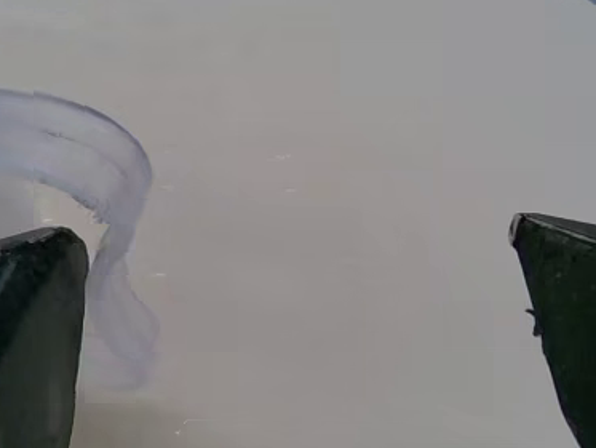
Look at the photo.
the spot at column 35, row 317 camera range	6.9 cm.
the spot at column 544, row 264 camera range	9.3 cm.
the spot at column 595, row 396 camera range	7.8 cm.
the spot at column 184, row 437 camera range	11.9 cm.
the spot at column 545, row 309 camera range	9.2 cm.
